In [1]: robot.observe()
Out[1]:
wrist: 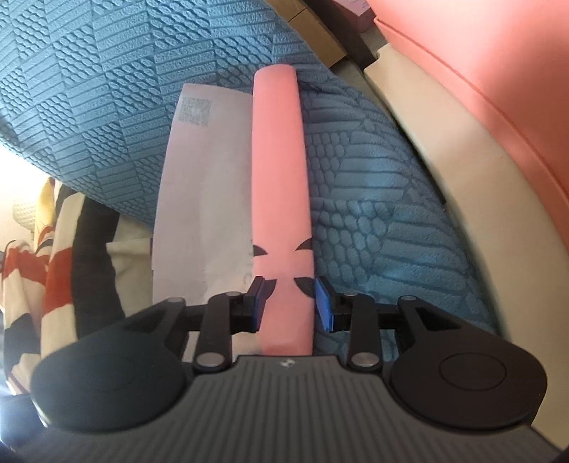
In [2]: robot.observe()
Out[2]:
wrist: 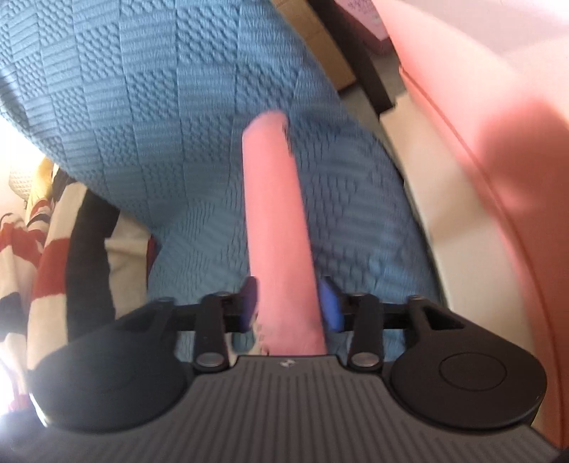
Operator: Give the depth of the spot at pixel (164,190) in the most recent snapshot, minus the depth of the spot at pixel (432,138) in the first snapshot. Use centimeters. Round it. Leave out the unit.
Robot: 18
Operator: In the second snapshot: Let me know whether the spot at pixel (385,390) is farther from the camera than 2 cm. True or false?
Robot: true
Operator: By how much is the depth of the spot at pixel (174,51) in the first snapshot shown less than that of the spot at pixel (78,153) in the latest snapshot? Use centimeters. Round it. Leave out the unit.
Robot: 7
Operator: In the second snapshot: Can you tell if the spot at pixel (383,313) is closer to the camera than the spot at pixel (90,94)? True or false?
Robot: true
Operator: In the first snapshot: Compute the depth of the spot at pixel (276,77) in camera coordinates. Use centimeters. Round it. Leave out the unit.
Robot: 20
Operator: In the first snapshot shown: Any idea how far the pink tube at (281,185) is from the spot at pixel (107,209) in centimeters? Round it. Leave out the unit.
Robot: 33
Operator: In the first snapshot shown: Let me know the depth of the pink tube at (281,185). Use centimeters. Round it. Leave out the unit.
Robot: 16
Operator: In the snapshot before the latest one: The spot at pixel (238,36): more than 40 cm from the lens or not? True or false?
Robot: false
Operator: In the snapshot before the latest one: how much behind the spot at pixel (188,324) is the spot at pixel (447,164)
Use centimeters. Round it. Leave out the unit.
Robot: 6
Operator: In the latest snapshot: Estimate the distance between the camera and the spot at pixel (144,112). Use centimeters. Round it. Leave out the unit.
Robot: 25
